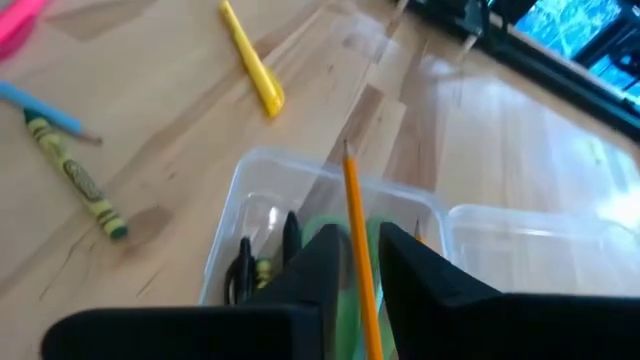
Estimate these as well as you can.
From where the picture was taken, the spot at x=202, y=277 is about 0.163 meters away.
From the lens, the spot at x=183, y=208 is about 0.180 meters away.
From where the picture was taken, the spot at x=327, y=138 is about 0.254 meters away.
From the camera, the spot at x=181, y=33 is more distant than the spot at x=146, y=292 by 0.110 meters.
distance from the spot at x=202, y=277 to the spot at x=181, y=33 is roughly 0.202 meters
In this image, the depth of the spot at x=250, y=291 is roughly 0.160 meters.
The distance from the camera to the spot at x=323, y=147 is 0.246 meters.
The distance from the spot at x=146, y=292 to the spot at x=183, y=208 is 0.047 meters.
